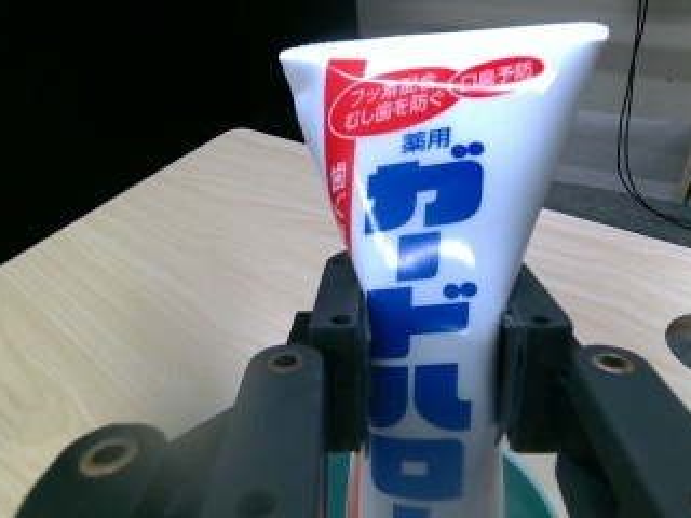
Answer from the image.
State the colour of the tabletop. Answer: The tabletop is a light, pale wood colour.
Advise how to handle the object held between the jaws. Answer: Grip gently to avoid squeezing it.
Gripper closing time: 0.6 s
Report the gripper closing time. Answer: 0.6 s
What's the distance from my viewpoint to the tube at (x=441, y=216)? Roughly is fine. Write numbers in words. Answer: eight centimetres
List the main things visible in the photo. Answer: A white tube with Japanese text, black gripper jaws, a light wood tabletop, a partly hidden teal object and some dark cables are visible.
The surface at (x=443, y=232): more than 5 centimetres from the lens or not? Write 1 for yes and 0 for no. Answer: 1
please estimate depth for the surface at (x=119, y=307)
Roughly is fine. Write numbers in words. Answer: thirty-nine centimetres
